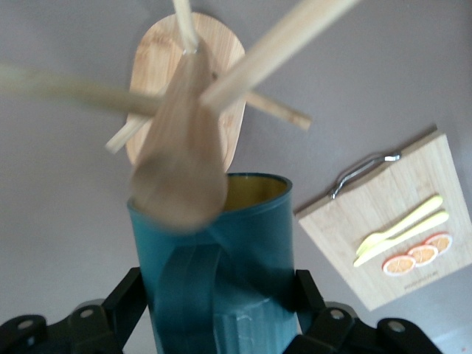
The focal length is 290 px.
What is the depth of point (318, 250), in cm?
50.8
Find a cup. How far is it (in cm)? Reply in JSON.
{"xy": [230, 302], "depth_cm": 10.2}
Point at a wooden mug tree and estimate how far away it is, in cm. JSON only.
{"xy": [179, 187], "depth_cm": 6.7}
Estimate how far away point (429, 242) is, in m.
0.502
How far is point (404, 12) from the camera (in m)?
0.323
